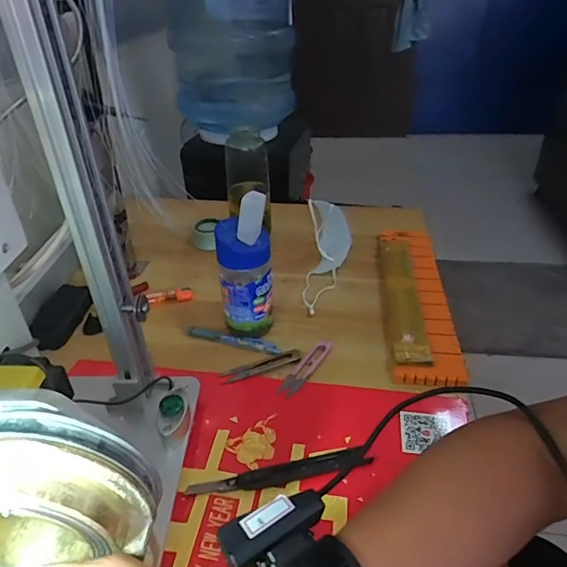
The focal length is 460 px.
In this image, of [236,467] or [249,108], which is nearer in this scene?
[236,467]

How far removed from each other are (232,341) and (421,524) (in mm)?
351

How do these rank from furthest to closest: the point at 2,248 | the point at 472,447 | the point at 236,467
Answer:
the point at 236,467 → the point at 2,248 → the point at 472,447

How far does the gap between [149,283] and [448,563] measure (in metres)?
0.548

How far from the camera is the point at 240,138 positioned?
2.288 ft

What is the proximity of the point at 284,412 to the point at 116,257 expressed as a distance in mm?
239

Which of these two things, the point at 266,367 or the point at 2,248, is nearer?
the point at 2,248

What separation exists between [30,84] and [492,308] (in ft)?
5.438

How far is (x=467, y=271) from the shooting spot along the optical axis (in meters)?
1.763

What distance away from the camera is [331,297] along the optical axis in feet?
2.195

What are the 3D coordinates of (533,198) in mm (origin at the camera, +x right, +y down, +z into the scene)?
(1183, -400, 2165)

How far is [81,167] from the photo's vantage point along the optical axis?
0.341 meters

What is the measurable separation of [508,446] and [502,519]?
4.7 centimetres

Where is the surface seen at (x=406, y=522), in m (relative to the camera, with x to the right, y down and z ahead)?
(0.075, 0.146, 0.280)

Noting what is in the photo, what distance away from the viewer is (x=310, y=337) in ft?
1.994

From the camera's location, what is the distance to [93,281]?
392 millimetres

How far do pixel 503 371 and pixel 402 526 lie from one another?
1.374 m

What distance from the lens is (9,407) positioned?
0.802ft

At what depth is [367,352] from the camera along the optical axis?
0.580 metres

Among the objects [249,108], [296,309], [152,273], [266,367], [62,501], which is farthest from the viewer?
[249,108]

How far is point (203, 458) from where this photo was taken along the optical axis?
45.5 cm

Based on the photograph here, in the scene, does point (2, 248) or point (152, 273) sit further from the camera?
point (152, 273)

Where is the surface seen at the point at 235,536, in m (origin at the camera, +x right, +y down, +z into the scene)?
(-0.031, 0.162, 0.292)
